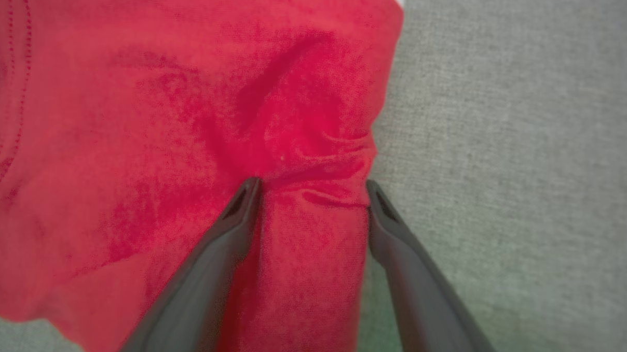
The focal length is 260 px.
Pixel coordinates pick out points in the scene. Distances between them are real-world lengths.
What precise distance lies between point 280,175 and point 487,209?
7.5 cm

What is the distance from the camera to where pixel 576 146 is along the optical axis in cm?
9.0

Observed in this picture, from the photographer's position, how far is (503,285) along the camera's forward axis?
8.4 cm

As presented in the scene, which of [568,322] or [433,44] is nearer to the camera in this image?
[568,322]

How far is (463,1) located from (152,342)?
162 mm

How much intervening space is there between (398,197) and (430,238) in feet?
0.058

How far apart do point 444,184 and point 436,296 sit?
0.144 ft

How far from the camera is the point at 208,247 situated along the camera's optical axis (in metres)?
0.073

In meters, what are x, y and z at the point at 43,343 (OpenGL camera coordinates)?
(-0.118, -0.074, -0.103)

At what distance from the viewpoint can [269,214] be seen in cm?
9.2

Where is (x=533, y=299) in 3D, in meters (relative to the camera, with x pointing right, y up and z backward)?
(0.073, -0.041, -0.082)

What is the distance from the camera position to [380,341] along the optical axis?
0.085 meters

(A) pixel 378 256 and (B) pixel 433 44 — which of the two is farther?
(B) pixel 433 44

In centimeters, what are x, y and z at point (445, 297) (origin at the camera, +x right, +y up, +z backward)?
(3.2, -3.0, -6.1)

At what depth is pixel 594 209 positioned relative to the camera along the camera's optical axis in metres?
0.084

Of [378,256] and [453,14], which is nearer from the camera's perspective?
[378,256]

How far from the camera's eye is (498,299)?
8.3 centimetres

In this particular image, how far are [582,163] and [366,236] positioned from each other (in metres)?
0.083

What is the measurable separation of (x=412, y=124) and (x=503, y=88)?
3.9 centimetres

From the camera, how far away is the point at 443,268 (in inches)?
3.42

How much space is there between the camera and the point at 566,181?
0.087m
